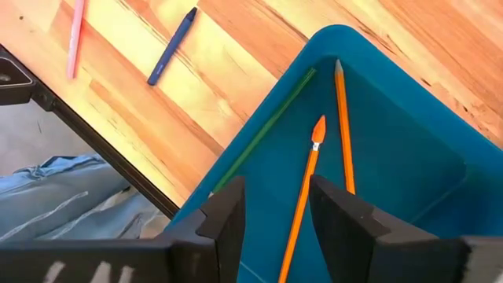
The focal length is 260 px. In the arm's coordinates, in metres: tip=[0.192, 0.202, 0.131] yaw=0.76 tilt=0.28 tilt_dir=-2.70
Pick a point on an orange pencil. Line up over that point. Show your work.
Orange pencil: at (320, 128)
Spot straight below the gripper: (307, 123)
Gap right in the image ≈ 0.012 m
Gap up in the image ≈ -0.003 m
Image right, in the arm's axes = (cos(yaw), sin(yaw)) = (cos(0.76), sin(0.76)) = (0.725, 0.689)
Image up, in the arm's axes = (-sin(yaw), cos(yaw)) = (-0.689, 0.725)
Move = gap right * image right + gap up * image up = 0.012 * (0.725, 0.689) + (-0.003) * (-0.689, 0.725) = (0.011, 0.006) m
Target = tip + move = (0.192, 0.202) + (0.011, 0.006) = (0.203, 0.208) m
Length of the move = sqrt(0.011^2 + 0.006^2) = 0.013 m
Lined up before the move (within 0.02 m)? 0.013 < 0.02, so yes
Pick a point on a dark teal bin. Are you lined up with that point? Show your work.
Dark teal bin: at (428, 164)
Spot straight below the gripper: (307, 123)
Gap right in the image ≈ 0.108 m
Gap up in the image ≈ -0.032 m
Image right, in the arm's axes = (cos(yaw), sin(yaw)) = (cos(0.76), sin(0.76)) = (0.725, 0.689)
Image up, in the arm's axes = (-sin(yaw), cos(yaw)) = (-0.689, 0.725)
Move = gap right * image right + gap up * image up = 0.108 * (0.725, 0.689) + (-0.032) * (-0.689, 0.725) = (0.100, 0.051) m
Target = tip + move = (0.192, 0.202) + (0.100, 0.051) = (0.292, 0.253) m
Length of the move = sqrt(0.100^2 + 0.051^2) = 0.112 m
Lined up (within 0.02 m)? 0.112 >= 0.02, so no
